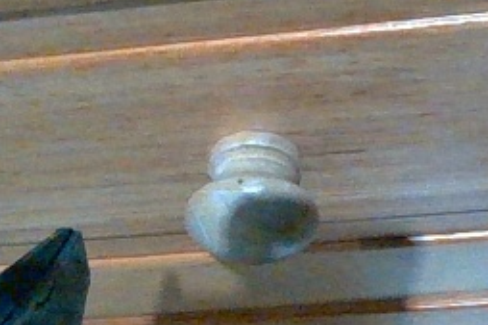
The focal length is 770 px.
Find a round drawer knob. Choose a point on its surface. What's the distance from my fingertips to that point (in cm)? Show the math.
Where the fingertips would meet: pixel (389, 263), depth ≈ 10.2 cm
Round drawer knob: pixel (252, 216), depth ≈ 12.9 cm
Forward = object depth - fingertip depth = 12.9 - 10.2 = 2.7 cm
Right of the fingertips ≈ -2.0 cm
Down from the fingertips ≈ -0.2 cm
Distance = sqrt(forward^2 + right^2 + down^2) = sqrt(2.7^2 + (-2.0)^2 + (-0.2)^2) = 3.4 cm
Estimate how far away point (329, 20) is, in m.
0.115
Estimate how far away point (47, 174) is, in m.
0.142
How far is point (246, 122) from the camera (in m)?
0.133
